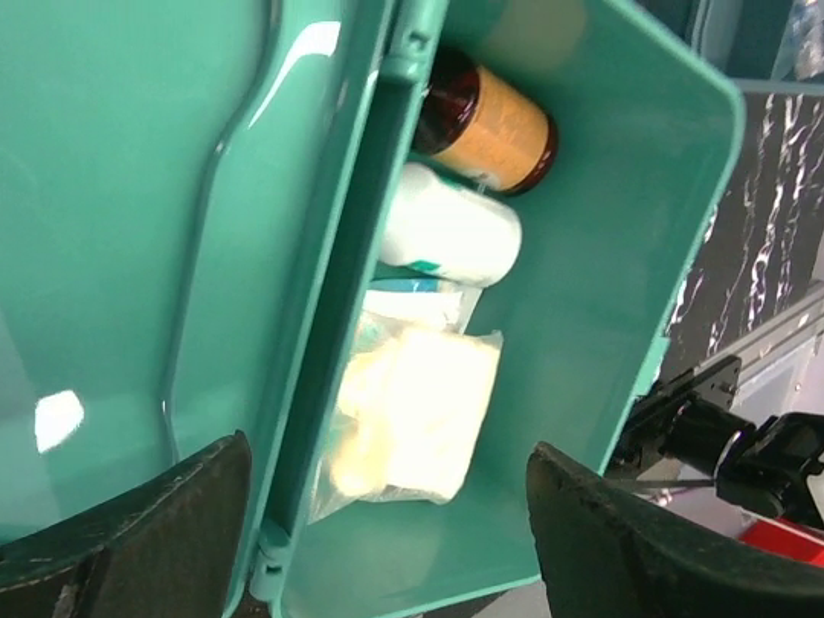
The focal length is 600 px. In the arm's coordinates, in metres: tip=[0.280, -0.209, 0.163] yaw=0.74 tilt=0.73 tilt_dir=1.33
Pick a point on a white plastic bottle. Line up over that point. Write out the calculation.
White plastic bottle: pixel (449, 232)
Where the gripper would land: (335, 405)
Offset right in the image ≈ 0.107 m
Offset up in the image ≈ 0.013 m
Image right, in the arm's axes = (cos(yaw), sin(yaw)) = (cos(0.74), sin(0.74)) = (0.738, 0.674)
Image up, in the arm's axes = (-sin(yaw), cos(yaw)) = (-0.674, 0.738)
Move = offset right · image right + offset up · image up = 0.107 · (0.738, 0.674) + 0.013 · (-0.674, 0.738) = (0.070, 0.082) m
Target = tip + move = (0.280, -0.209) + (0.070, 0.082) = (0.350, -0.127) m
Length of the move = √(0.070² + 0.082²) = 0.108 m
Lined up before the move (within 0.02 m)? 0.108 ≥ 0.02, so no
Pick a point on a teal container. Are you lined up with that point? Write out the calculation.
Teal container: pixel (153, 186)
Where the gripper would land: (335, 405)
Offset right in the image ≈ -0.028 m
Offset up in the image ≈ 0.055 m
Image right, in the arm's axes = (cos(yaw), sin(yaw)) = (cos(0.74), sin(0.74)) = (0.738, 0.674)
Image up, in the arm's axes = (-sin(yaw), cos(yaw)) = (-0.674, 0.738)
Move = offset right · image right + offset up · image up = -0.028 · (0.738, 0.674) + 0.055 · (-0.674, 0.738) = (-0.058, 0.022) m
Target = tip + move = (0.280, -0.209) + (-0.058, 0.022) = (0.222, -0.187) m
Length of the move = √((-0.058)² + 0.022²) = 0.062 m
Lined up (within 0.02 m)? 0.062 ≥ 0.02, so no
